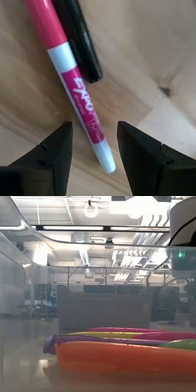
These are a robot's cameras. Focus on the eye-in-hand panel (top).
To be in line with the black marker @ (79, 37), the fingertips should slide 0.4 in left.
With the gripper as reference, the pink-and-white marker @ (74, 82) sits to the left.
